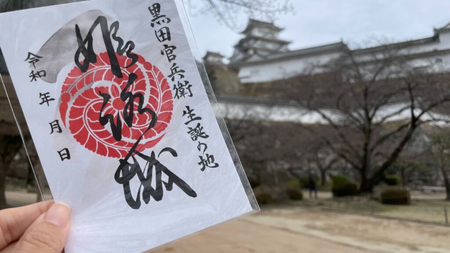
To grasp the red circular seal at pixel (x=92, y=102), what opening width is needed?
Something like 6.5 centimetres.
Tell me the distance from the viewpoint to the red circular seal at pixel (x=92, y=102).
It's roughly 23.6 centimetres from the lens.
